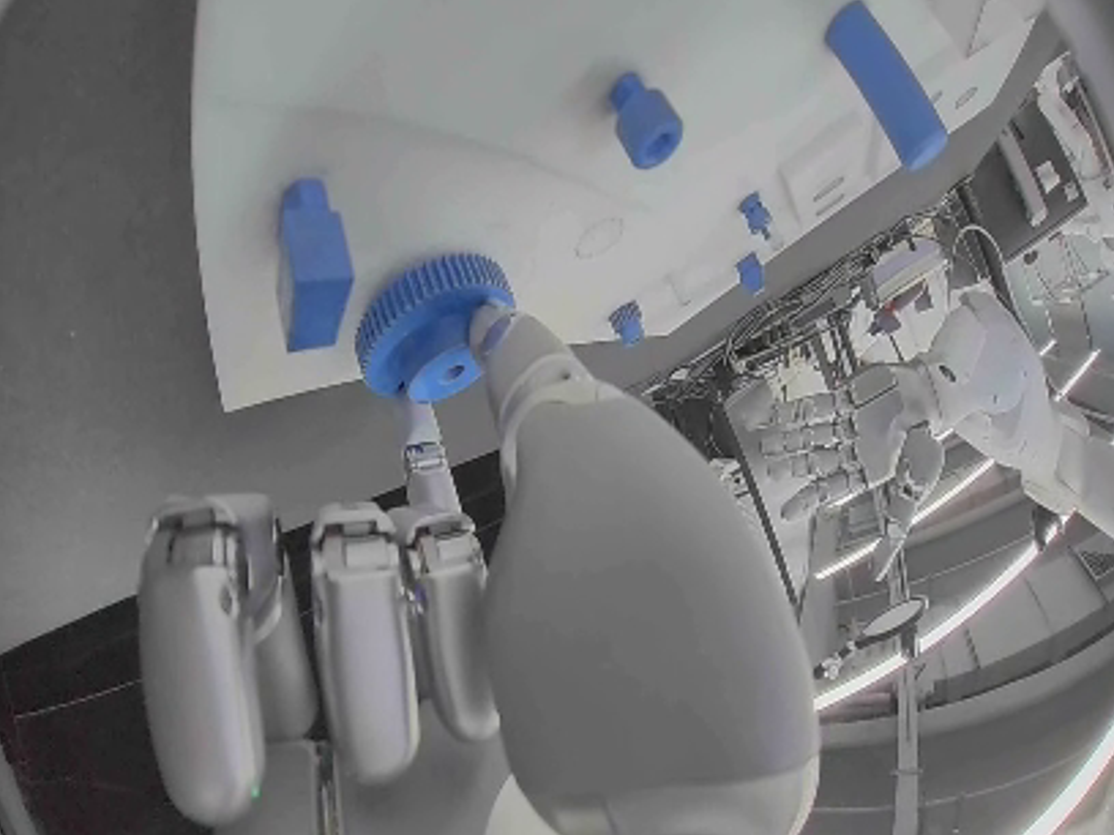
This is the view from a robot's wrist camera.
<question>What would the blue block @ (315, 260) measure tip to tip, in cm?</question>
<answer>3.2 centimetres</answer>
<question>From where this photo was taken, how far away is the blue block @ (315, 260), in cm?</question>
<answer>6.3 centimetres</answer>
